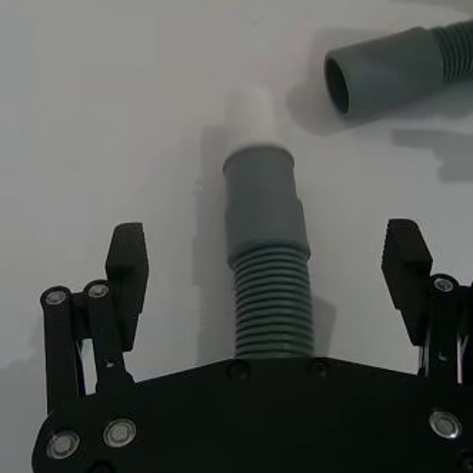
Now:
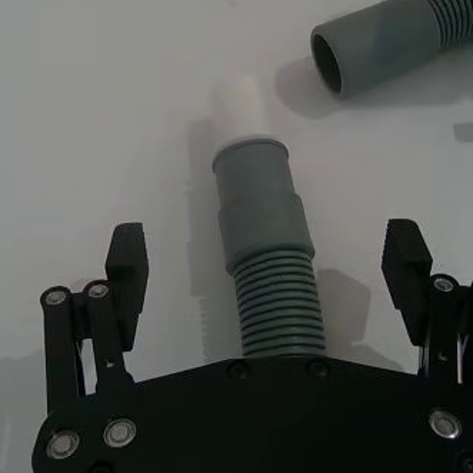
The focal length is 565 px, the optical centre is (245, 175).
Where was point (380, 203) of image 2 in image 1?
[376, 215]
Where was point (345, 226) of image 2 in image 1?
[341, 237]
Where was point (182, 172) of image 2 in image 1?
[192, 173]
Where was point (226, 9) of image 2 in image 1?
[246, 29]
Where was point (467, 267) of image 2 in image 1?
hidden
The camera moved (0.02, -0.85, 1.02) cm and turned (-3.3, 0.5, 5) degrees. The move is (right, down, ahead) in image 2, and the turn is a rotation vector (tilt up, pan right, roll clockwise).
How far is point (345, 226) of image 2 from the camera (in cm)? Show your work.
In image 1: (341, 237)
Lens distortion: small
Without the rotation = (341, 237) rotated by (3.3, -0.5, -5) degrees = (339, 196)
Shift in y = 196 − 226 = -30 px
Pixels from centre = 196 − 175 = 21 px
Depth = (focal length × move down − pixels from centre × move ahead) / shift = (565 × (-0.85) − 21 × 1.02) / (-30) = (-480.25 − 21.42) / (-30) = -501.67 / (-30) = 16.7 cm
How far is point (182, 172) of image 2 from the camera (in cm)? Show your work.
In image 1: (192, 173)
Lens distortion: small
Without the rotation = (192, 173) rotated by (3.3, -0.5, -5) degrees = (186, 145)
Shift in y = 145 − 172 = -27 px
Pixels from centre = 145 − 175 = -30 px
Depth = (focal length × move down − pixels from centre × move ahead) / shift = (565 × (-0.85) − (-30) × 1.02) / (-27) = (-480.25 − (-30.6)) / (-27) = -449.65 / (-27) = 16.7 cm
